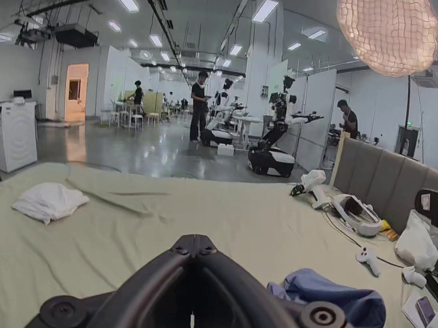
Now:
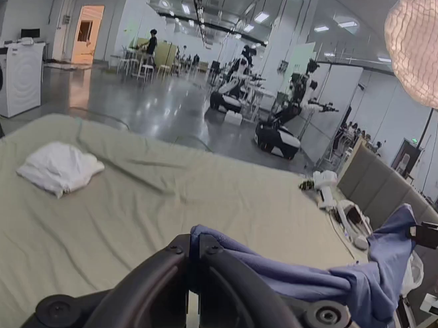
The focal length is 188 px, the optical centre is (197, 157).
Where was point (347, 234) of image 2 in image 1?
[349, 226]
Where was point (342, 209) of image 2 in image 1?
[338, 203]
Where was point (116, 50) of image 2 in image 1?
[105, 105]
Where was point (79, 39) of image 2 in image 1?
[70, 97]
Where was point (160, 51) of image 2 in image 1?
[147, 100]
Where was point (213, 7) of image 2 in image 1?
[190, 50]
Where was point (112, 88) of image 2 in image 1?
[107, 141]
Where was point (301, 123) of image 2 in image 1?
[292, 139]
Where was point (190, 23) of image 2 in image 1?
[172, 69]
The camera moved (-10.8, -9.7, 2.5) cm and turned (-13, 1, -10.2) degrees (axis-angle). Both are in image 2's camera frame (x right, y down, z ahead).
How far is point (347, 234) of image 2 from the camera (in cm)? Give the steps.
Same point in image 1: (349, 226)
Lens distortion: too large to triangulate
Estimated depth ≈ 66.7 cm
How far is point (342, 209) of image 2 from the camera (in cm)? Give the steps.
Same point in image 1: (338, 203)
Lens distortion: too large to triangulate
Estimated depth ≈ 75.4 cm
